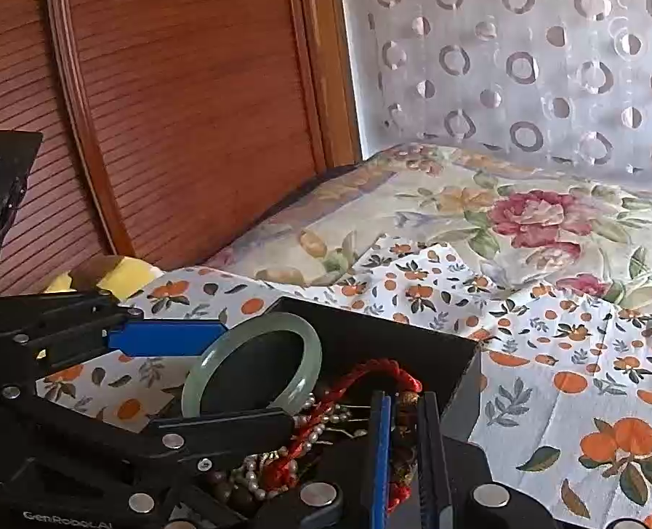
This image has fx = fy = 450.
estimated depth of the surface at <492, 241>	92 cm
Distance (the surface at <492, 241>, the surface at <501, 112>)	121 cm
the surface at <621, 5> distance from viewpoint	127 cm
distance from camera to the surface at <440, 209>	109 cm
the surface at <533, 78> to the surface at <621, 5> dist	53 cm
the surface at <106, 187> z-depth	86 cm
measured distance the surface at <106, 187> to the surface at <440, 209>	79 cm
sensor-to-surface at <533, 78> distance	167 cm
